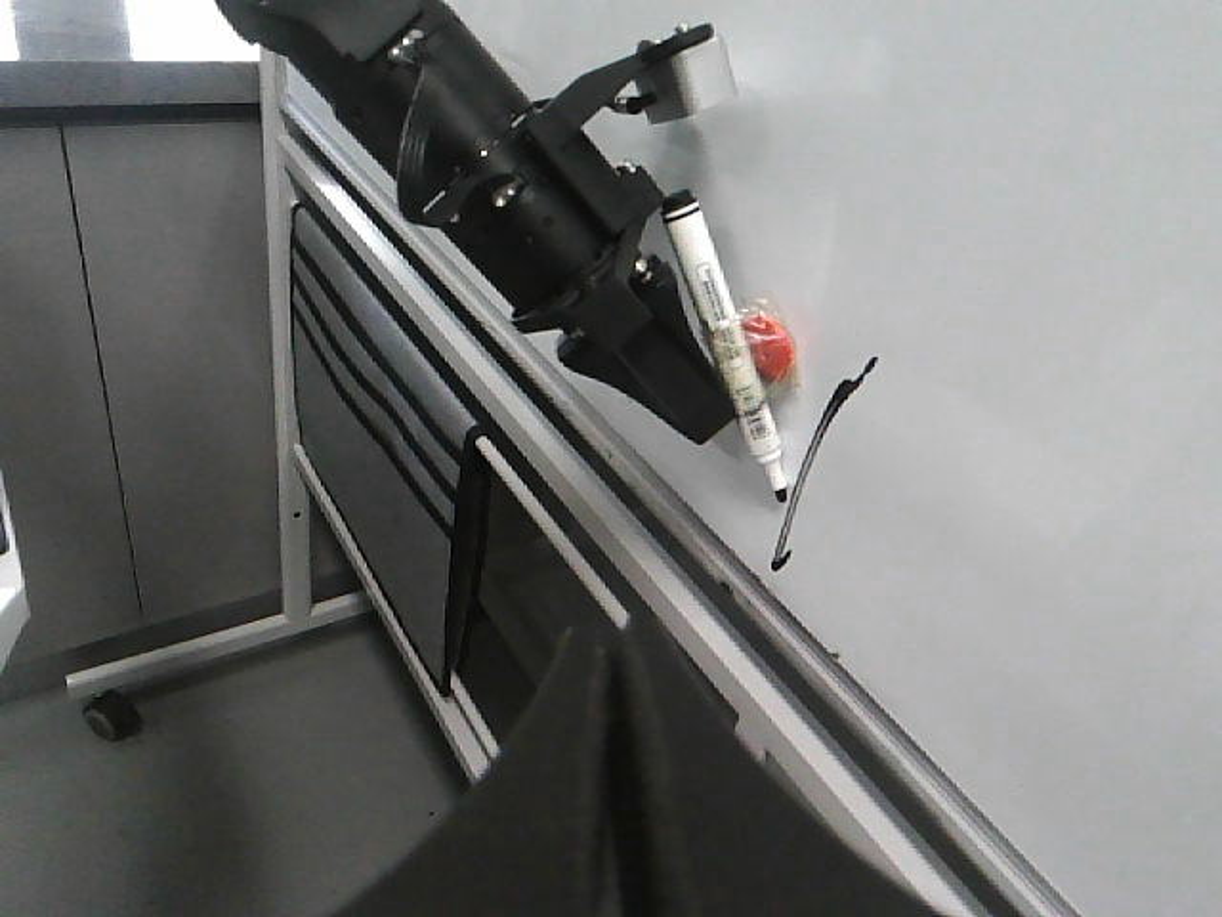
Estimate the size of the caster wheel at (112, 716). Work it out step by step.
Real span ≈ 6.2 cm
Endpoints: (101, 694), (123, 739)
Apparent span = √((123 − 101)² + (739 − 694)²) = 50 px
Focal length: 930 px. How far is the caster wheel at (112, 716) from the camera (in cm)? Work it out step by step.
Distance from the camera = focal length × real span ÷ apparent span = 930 × 6.2 ÷ 50 = 115.3 cm
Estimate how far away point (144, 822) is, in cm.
109.4
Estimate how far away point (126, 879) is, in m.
1.036
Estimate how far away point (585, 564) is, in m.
0.556
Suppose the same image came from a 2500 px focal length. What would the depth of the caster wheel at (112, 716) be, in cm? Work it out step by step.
Distance from the camera = focal length × real span ÷ apparent span = 2500 × 6.2 ÷ 50 = 310.0 cm
